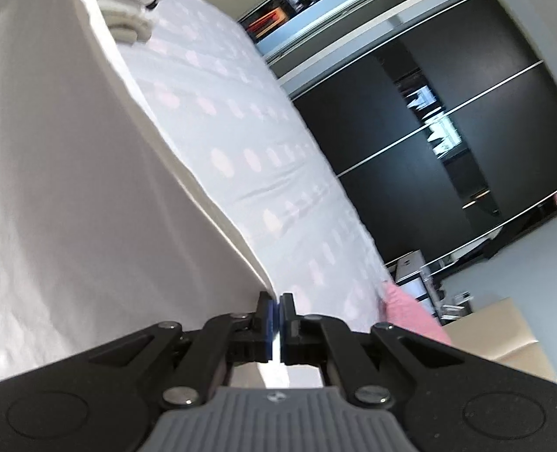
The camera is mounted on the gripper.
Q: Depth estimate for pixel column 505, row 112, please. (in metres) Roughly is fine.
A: approx. 1.82 metres
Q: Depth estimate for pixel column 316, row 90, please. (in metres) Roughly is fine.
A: approx. 2.35 metres
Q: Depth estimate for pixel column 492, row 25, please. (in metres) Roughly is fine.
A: approx. 1.68 metres
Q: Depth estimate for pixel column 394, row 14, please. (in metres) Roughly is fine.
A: approx. 1.93 metres
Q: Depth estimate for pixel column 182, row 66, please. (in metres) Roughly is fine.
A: approx. 0.75 metres
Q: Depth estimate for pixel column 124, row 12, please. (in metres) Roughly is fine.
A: approx. 0.49 metres
